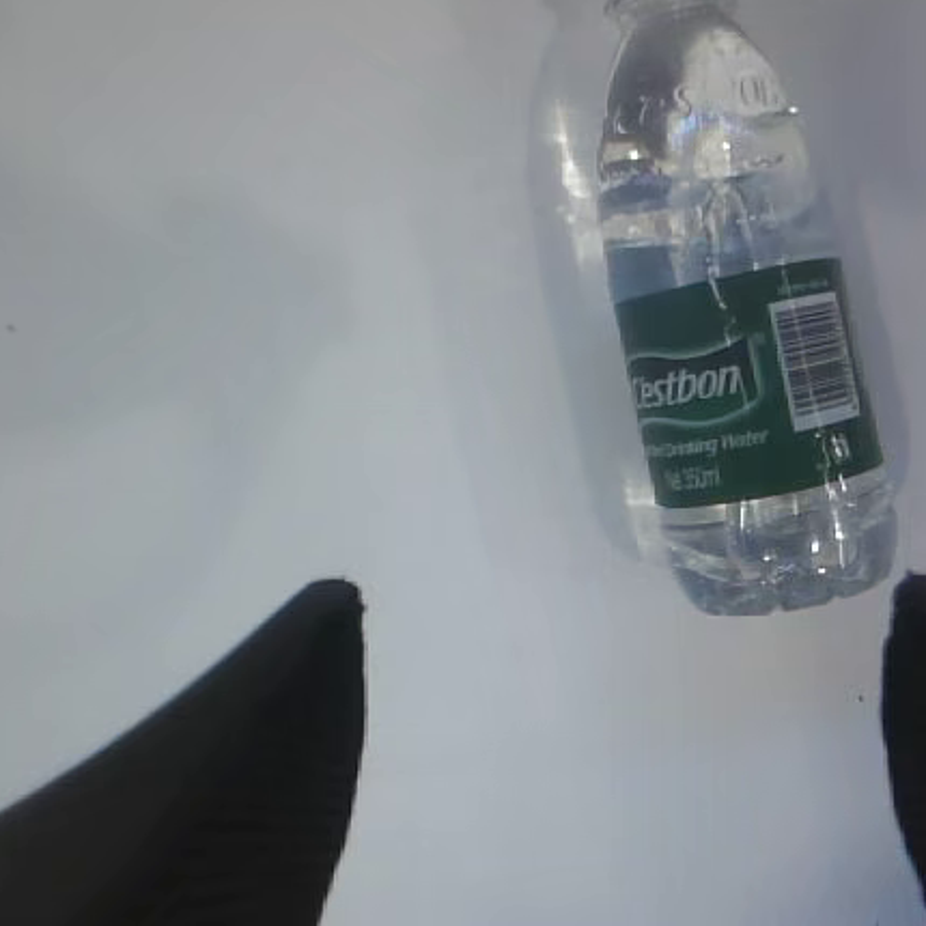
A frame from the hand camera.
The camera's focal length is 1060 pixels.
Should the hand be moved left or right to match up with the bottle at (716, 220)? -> right
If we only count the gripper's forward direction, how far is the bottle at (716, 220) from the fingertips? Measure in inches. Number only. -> 6.3
